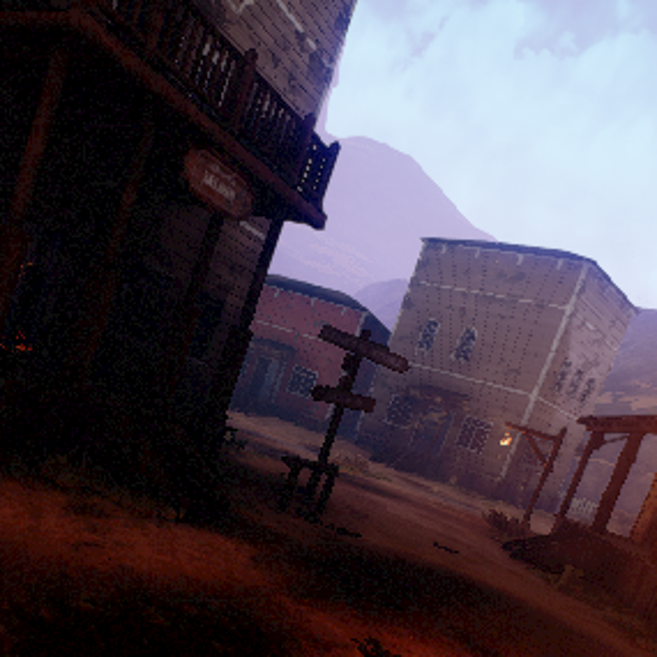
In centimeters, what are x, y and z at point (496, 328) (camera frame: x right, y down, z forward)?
(753, 45, 3720)

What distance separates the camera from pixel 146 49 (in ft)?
29.1

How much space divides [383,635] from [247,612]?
4.96 feet

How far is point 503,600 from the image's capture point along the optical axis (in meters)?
11.0

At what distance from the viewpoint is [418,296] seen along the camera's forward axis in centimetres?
3991

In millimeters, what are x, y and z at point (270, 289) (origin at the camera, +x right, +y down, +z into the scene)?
(-3399, -1841, 42375)

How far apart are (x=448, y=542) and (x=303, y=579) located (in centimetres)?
803

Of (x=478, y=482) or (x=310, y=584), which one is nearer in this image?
(x=310, y=584)

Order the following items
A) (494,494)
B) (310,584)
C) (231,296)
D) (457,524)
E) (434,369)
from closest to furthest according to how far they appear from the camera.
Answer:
(310,584), (231,296), (457,524), (494,494), (434,369)

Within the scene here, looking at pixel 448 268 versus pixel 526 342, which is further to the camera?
pixel 448 268

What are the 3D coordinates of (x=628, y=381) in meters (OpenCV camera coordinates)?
(24.95, 5.48, 69.41)

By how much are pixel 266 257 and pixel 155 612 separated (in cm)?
844

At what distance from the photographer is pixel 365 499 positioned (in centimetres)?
1797

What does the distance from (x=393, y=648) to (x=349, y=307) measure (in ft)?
114

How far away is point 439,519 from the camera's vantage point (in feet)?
62.9

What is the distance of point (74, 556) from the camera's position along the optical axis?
5802 mm

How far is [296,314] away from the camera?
137 ft

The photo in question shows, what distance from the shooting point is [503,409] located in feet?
118

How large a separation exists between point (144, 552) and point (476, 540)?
39.9 ft

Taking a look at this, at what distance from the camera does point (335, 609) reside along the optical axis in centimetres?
711

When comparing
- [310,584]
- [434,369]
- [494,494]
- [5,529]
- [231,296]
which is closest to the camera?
[5,529]

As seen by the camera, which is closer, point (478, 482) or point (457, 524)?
point (457, 524)

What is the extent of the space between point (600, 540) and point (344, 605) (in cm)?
1167
